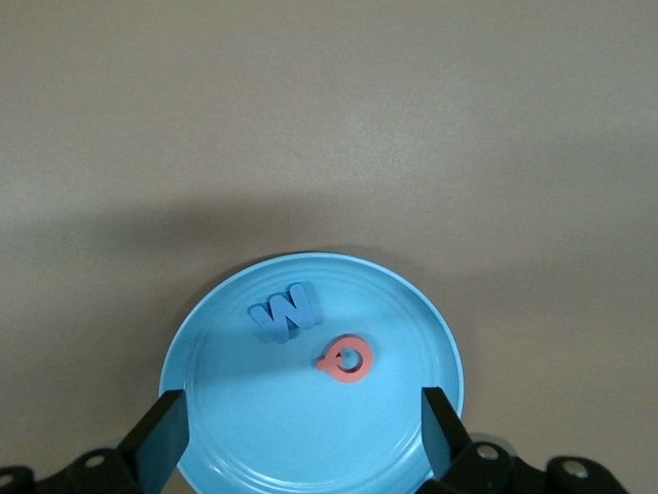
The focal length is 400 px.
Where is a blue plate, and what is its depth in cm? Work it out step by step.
Position in the image: (278, 426)
Opposite edges: (162, 373), (462, 373)
Span in pixels = 462 - 162 = 300 px
True span ≈ 19.1 cm
Depth = focal length * true span / span in pixels = 400 * 19.1 / 300 = 25.5 cm
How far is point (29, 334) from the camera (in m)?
0.259
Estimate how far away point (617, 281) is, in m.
0.287
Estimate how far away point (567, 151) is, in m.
0.271
